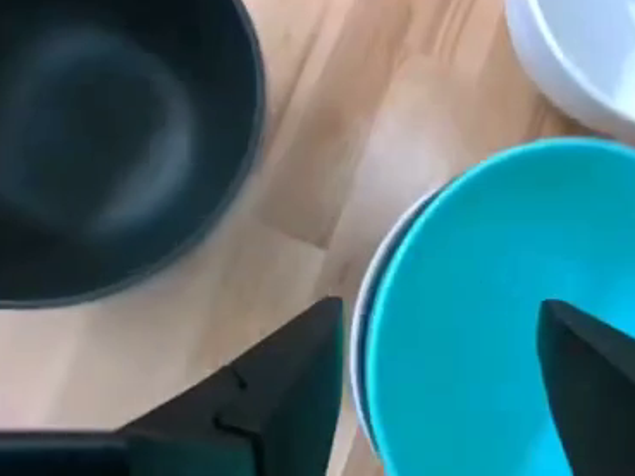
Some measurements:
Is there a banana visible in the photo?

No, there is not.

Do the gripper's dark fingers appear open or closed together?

The gripper's dark fingers appear open, with a gap between them.

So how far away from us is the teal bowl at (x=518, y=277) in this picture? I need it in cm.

23.3

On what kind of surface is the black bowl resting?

The black bowl is resting on a wooden surface.

